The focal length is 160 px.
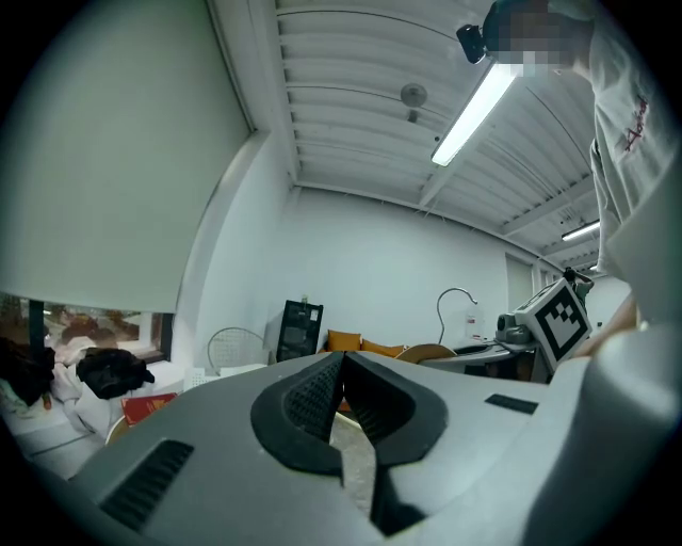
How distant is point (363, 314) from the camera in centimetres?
197.0

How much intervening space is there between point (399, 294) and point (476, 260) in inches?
64.92

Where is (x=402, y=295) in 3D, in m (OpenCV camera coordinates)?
(0.803, 0.322, 2.058)

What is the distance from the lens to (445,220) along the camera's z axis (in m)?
2.390

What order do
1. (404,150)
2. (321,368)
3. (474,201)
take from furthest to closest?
(474,201) > (404,150) > (321,368)

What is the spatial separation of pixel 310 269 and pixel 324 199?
3.509 feet

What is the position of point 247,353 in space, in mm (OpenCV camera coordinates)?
(-1087, 944, 1587)

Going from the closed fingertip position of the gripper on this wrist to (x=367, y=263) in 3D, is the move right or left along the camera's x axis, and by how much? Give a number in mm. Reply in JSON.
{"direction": "right", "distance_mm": 323}

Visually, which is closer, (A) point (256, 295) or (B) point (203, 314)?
(B) point (203, 314)

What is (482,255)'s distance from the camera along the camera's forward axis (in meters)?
2.323

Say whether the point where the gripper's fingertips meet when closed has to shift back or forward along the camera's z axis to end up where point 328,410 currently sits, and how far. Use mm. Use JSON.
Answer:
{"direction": "back", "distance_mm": 29}

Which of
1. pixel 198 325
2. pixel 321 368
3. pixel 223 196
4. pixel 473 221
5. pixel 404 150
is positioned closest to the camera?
pixel 321 368

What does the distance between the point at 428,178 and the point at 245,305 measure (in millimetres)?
2781

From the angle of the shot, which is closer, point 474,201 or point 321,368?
point 321,368

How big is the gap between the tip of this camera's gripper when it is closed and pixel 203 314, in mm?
1290

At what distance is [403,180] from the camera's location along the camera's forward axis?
2043 millimetres

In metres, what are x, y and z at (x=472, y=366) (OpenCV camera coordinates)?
(0.129, 0.094, 0.120)

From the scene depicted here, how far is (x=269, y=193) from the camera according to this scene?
160.9cm

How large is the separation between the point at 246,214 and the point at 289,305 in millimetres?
950

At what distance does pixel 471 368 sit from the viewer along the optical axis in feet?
0.393

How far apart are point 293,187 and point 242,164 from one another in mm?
1163

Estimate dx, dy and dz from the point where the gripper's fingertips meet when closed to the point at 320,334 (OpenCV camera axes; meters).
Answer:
(-0.273, 0.709, 1.766)

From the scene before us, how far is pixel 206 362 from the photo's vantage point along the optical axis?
3.001 feet

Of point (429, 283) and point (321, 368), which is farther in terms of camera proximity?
point (429, 283)

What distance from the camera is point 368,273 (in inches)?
81.84

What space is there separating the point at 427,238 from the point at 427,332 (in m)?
1.383

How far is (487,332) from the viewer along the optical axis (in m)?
1.976
